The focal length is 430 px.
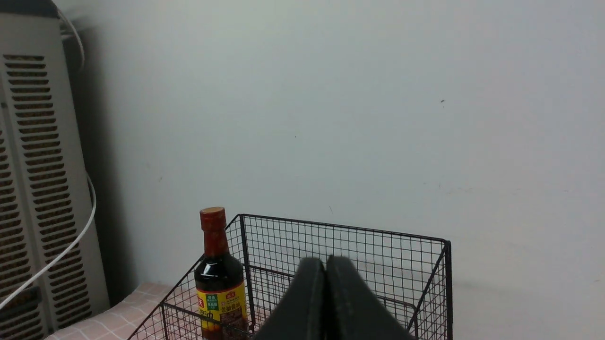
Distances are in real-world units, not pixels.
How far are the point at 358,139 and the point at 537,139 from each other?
0.251 metres

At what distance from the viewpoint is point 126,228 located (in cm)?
113.4

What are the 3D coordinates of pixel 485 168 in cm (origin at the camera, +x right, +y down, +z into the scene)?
(23.1, -1.2, 57.2)

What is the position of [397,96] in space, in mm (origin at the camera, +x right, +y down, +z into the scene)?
(125, -119, 622)

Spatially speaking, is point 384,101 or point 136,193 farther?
point 136,193

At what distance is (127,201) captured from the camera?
1105mm

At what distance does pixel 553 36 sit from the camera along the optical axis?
49.3 cm

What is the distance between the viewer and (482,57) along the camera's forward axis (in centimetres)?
54.3

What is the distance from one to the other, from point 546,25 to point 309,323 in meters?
0.534

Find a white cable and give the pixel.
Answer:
(73, 243)

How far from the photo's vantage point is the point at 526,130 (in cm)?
53.2

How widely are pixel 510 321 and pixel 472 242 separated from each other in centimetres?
12.2

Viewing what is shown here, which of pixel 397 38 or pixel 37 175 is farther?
pixel 37 175

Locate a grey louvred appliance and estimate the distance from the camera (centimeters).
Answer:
(33,189), 94.5 centimeters

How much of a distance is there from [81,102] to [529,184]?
107.8 cm

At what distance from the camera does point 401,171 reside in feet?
2.119

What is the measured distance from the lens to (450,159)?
0.598m

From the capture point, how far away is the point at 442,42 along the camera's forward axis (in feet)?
1.865
